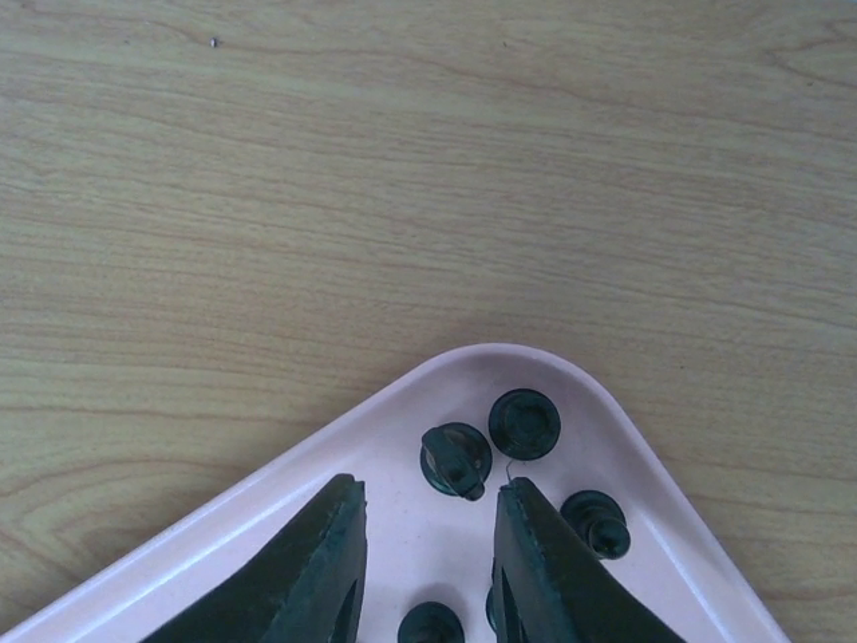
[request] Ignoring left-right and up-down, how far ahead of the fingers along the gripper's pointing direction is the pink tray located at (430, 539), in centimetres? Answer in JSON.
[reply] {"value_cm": 2.2}
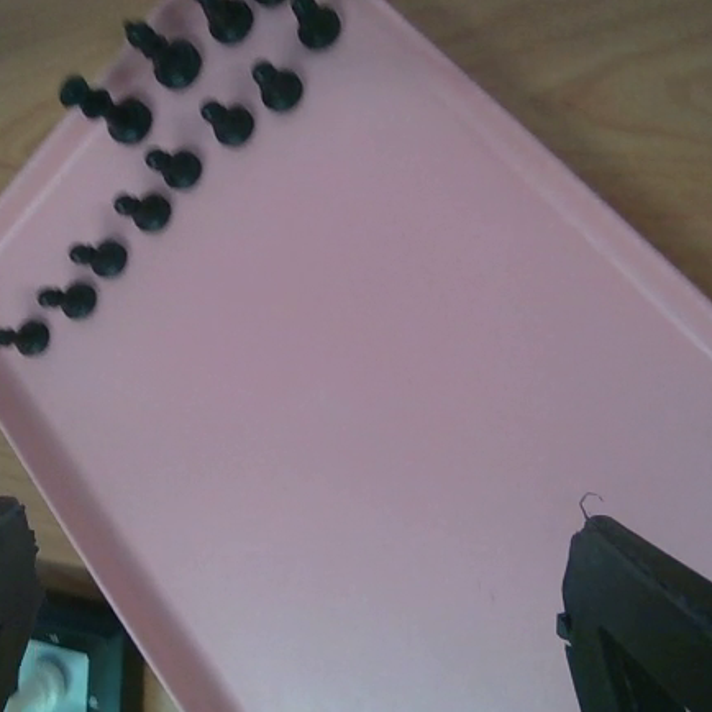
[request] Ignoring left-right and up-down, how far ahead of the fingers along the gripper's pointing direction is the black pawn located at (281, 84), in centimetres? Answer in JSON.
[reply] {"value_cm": 17.0}
